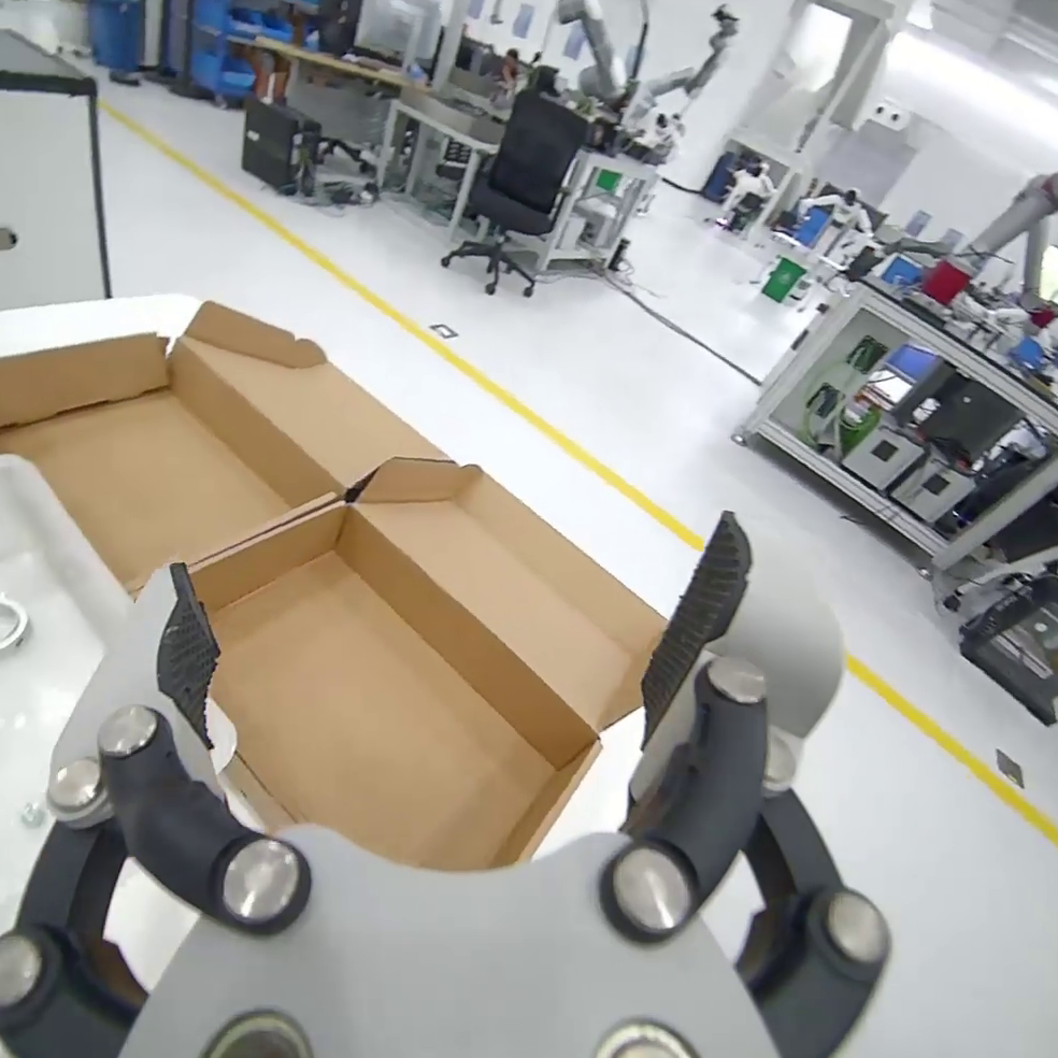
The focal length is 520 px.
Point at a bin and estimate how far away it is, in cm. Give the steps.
Pixel: (113, 13)
Endpoints: (88, 31), (141, 31)
Span in the image = 141 − 88 = 53 px
Real span ≈ 37.0 cm
Distance = focal length × real span / span in the image = 520 × 37.0 / 53 = 363.0 cm
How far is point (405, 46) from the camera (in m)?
3.510
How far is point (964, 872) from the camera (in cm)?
137.2
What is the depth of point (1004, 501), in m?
2.248
